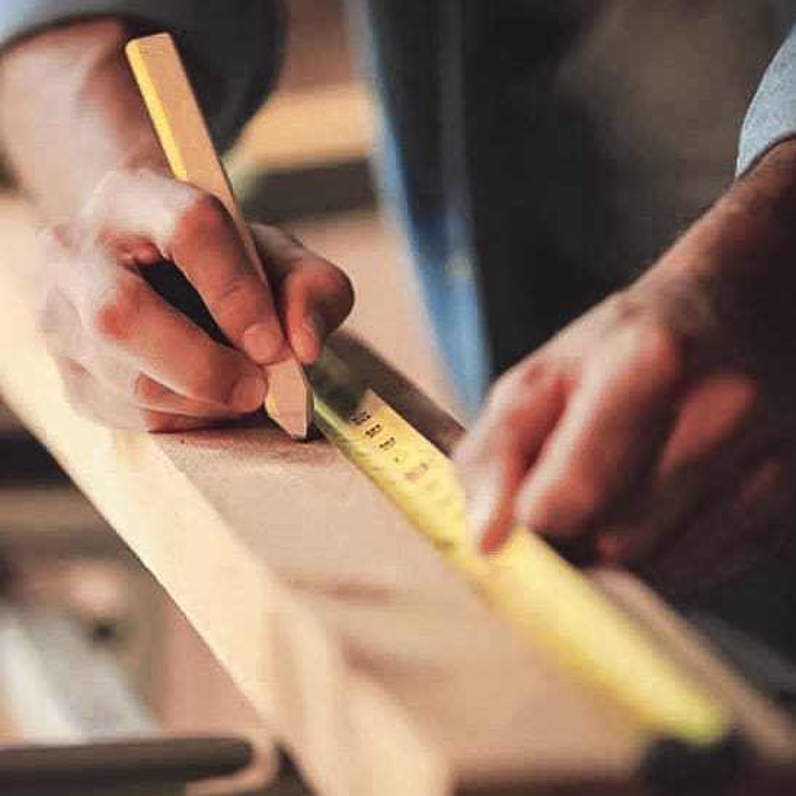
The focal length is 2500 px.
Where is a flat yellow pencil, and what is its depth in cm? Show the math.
Pixel: (211, 179)
Endpoints: (144, 37), (304, 435)
Size in pixels = √((304 − 144)² + (435 − 37)²) = 429 px
Real size ≈ 14.5 cm
Distance from the camera = focal length × real size / size in pixels = 2500 × 14.5 / 429 = 84.5 cm
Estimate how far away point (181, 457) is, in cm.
82.2
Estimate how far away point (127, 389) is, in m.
0.844
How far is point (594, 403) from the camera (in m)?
0.708
